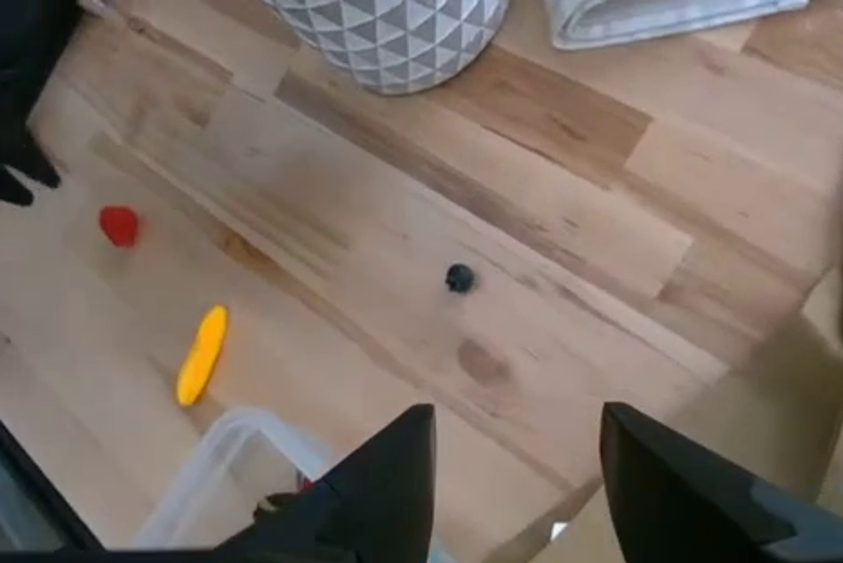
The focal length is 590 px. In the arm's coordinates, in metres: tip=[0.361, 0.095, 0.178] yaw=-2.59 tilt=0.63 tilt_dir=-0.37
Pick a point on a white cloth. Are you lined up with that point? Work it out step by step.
White cloth: at (594, 33)
Where the gripper would land if lowered vertically: (653, 414)
Offset right in the picture ≈ -0.022 m
Offset up in the picture ≈ 0.195 m
Picture right, in the arm's axes = (cos(yaw), sin(yaw)) = (cos(-2.59), sin(-2.59)) = (-0.852, -0.524)
Picture up, in the arm's axes = (-sin(yaw), cos(yaw)) = (0.524, -0.852)
Move = offset right · picture right + offset up · picture up = -0.022 · (-0.852, -0.524) + 0.195 · (0.524, -0.852) = (0.121, -0.155) m
Target = tip + move = (0.361, 0.095) + (0.121, -0.155) = (0.482, -0.060) m
Length of the move = √(0.121² + (-0.155)²) = 0.197 m
Lined up (within 0.02 m)? 0.197 ≥ 0.02, so no
